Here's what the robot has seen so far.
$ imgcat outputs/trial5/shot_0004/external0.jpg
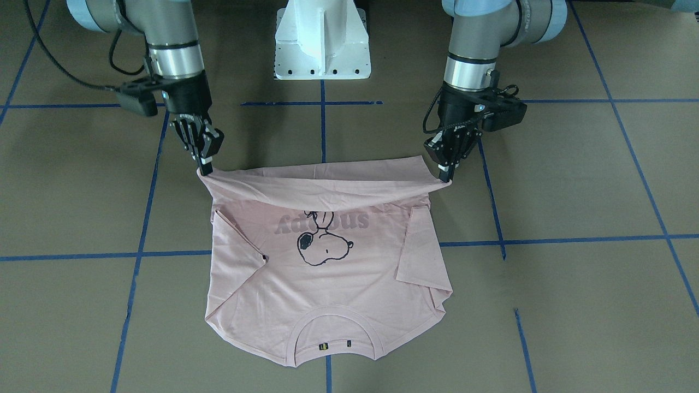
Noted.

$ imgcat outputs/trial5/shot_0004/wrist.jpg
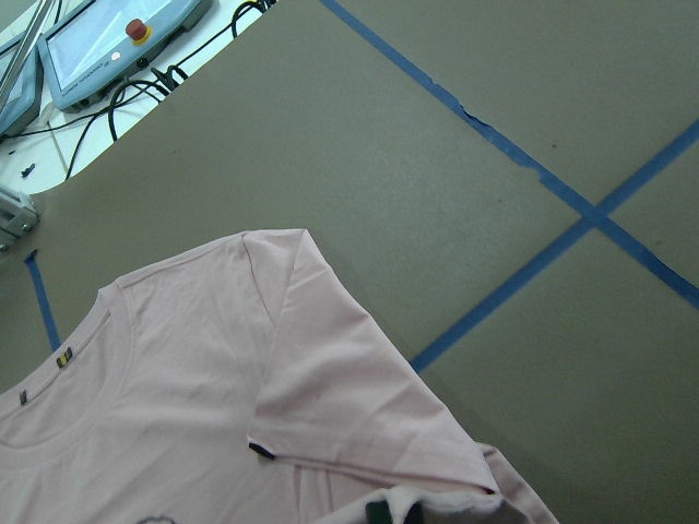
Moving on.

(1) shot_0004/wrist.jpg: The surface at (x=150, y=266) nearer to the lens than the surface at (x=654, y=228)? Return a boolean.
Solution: false
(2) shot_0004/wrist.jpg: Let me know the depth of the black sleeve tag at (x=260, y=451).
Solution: 34.5 cm
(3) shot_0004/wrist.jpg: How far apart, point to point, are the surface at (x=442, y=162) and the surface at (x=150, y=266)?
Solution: 27.1 cm
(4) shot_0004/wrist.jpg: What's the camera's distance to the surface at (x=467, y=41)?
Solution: 42.6 cm
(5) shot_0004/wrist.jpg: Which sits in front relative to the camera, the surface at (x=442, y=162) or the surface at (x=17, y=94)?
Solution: the surface at (x=442, y=162)
